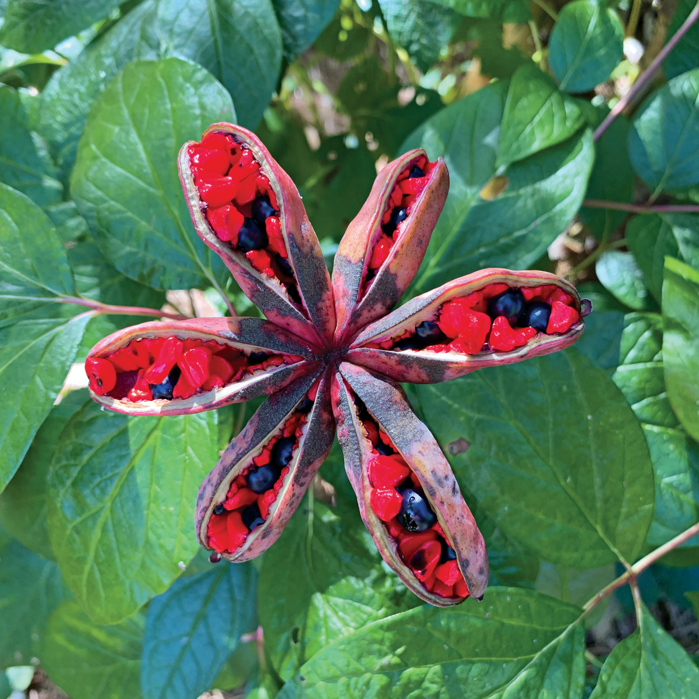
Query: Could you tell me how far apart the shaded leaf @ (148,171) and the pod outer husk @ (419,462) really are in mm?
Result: Roughly 80 mm in a straight line.
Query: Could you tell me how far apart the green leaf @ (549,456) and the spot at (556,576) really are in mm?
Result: Roughly 45 mm in a straight line.
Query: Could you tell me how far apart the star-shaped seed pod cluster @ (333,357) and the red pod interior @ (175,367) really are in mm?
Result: Roughly 28 mm in a straight line.
